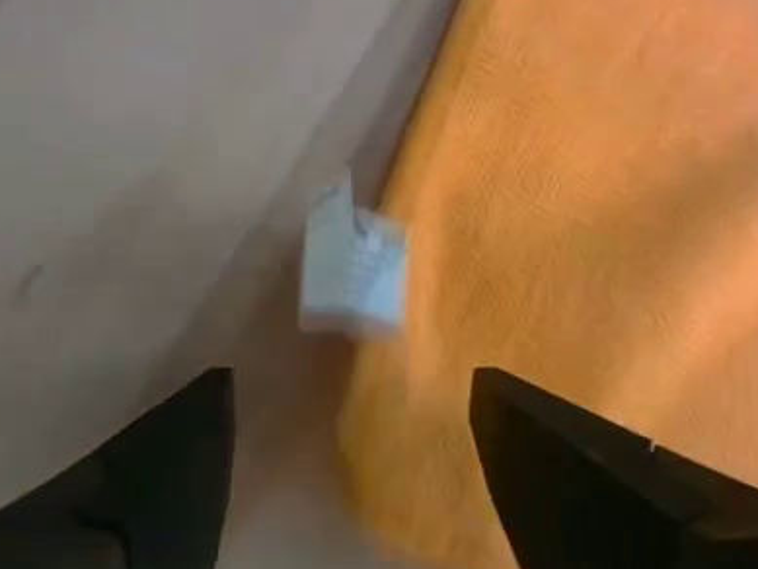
[request] How far do the fingertips need to slide left or right to match up with the white tag located at (353, 279)? I need it in meters.
[reply] 0.003 m to the left
[request] how about the white tag located at (353, 279), up or down from the tool axis in the gripper cam?
(A) down
(B) up
[reply] (B) up
[request] What advance is still needed to bring the fingertips level with the white tag located at (353, 279)? I need it in meters.
[reply] 0.005 m
